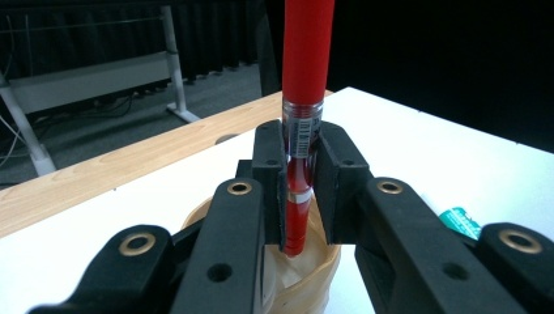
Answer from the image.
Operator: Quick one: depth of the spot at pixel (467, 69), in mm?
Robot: about 707 millimetres
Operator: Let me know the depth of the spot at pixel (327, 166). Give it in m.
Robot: about 0.088 metres
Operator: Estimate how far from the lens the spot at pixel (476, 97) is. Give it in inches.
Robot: about 27.7 inches
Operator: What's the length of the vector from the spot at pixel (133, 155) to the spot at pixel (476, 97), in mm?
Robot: about 778 millimetres
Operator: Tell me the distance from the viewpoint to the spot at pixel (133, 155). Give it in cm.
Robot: about 34.0 centimetres
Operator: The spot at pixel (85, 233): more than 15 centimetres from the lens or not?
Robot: yes
